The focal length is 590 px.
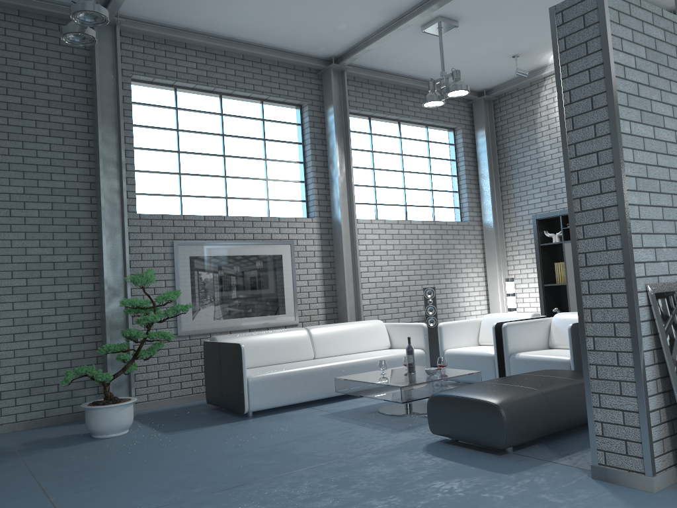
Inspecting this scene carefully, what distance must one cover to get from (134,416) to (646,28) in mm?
5148

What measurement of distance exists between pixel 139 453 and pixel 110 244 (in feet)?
7.52

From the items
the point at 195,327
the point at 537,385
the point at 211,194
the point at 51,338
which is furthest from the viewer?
the point at 211,194

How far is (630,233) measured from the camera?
286cm

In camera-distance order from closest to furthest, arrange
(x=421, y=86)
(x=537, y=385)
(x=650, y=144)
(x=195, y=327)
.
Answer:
1. (x=650, y=144)
2. (x=537, y=385)
3. (x=195, y=327)
4. (x=421, y=86)

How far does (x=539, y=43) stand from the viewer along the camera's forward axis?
24.2 ft

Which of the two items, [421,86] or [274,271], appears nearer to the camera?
[274,271]

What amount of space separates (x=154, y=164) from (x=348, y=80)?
9.53 ft

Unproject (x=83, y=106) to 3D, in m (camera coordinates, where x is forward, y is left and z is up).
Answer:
(5.88, 2.56, 1.48)

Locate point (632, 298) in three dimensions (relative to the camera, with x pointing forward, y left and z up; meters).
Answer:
(2.83, -1.42, -0.22)

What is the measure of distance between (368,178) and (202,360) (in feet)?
11.2

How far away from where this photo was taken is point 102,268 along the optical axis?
5584 mm

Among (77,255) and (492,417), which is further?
(77,255)

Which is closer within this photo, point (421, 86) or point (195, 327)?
point (195, 327)

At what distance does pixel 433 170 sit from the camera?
8897 mm

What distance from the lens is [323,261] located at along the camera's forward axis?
7.36 m

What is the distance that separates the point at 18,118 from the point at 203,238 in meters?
2.12

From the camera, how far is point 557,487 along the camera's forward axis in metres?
2.92

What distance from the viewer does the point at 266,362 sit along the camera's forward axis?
5850 millimetres

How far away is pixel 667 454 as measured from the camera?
9.41ft

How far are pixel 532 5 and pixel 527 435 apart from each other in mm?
4808

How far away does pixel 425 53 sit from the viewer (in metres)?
7.43

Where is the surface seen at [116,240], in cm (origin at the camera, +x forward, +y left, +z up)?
(573, 217, 13)
